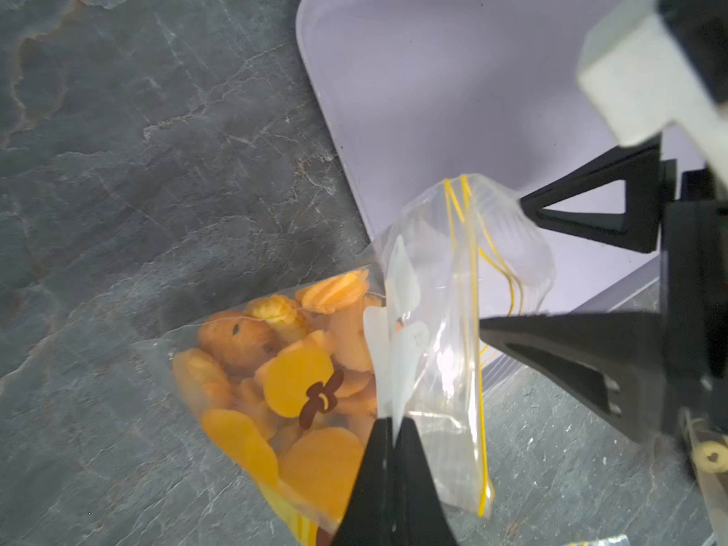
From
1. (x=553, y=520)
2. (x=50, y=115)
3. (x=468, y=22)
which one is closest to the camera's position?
(x=50, y=115)

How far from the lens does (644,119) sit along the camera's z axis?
0.075 m

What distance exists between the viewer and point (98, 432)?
0.177 meters

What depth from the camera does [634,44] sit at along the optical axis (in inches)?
2.65

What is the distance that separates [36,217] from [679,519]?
55.8 cm

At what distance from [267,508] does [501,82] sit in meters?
0.314

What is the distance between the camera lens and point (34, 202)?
166mm

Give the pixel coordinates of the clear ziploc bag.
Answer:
[423,283]

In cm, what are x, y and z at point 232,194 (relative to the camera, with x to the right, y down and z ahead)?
(-7.5, -4.3, 18.5)

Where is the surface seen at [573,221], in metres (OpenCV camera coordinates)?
(0.132, -0.031, 0.180)

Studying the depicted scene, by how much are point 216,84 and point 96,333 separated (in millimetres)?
141

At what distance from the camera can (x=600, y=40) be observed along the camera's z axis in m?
0.075

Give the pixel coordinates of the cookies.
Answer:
(291,373)

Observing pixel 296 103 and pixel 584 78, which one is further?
pixel 296 103

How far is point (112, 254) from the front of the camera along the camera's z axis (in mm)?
174

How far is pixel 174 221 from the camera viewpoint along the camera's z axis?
179mm

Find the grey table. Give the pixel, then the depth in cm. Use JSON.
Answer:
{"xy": [93, 189], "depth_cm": 17.1}

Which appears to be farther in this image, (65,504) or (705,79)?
(65,504)

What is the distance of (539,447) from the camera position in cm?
24.2

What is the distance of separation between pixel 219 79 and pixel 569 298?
288mm
